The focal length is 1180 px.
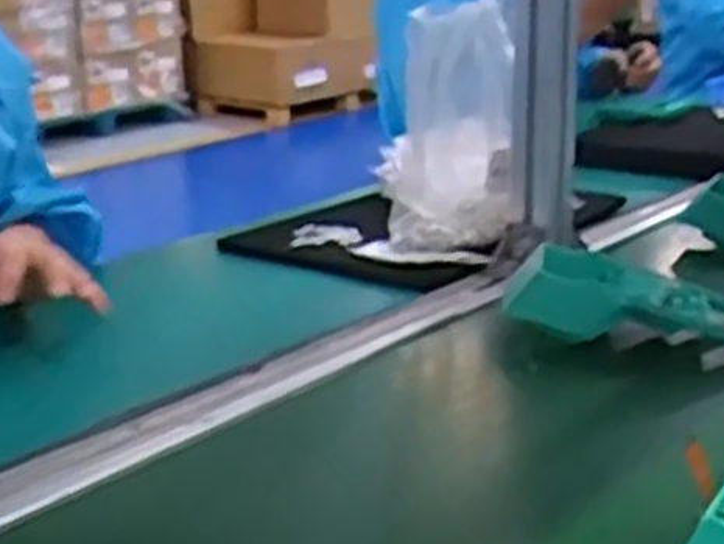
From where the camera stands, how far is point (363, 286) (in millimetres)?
1051

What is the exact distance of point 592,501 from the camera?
871 mm

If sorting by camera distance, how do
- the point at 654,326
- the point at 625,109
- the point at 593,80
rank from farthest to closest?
the point at 593,80, the point at 625,109, the point at 654,326

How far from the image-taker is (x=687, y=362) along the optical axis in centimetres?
86.4

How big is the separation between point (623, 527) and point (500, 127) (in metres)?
0.377

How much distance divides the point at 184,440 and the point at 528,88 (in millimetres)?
476

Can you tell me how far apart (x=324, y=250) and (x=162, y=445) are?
0.403m

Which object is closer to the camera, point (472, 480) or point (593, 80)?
point (472, 480)

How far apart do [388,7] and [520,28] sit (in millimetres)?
747

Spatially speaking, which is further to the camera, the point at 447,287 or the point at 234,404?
the point at 447,287

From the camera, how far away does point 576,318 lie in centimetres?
87.4

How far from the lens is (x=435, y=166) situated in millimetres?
1114

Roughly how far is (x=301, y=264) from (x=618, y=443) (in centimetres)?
35.7

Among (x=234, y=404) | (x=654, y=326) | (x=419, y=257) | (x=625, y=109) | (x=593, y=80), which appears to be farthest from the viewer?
(x=593, y=80)

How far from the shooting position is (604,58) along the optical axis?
1798mm

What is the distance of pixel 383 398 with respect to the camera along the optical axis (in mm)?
864

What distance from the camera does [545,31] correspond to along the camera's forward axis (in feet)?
3.332

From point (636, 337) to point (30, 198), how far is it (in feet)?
1.713

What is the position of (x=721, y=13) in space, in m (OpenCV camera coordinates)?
(0.857, -0.615, 2.807)

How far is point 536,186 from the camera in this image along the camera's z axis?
41.55 inches

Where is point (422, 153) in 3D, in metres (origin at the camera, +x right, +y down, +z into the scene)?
(0.057, -0.112, 1.116)

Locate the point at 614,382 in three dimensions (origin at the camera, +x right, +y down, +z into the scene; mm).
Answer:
(187, 82, 873)

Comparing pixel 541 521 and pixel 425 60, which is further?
pixel 425 60
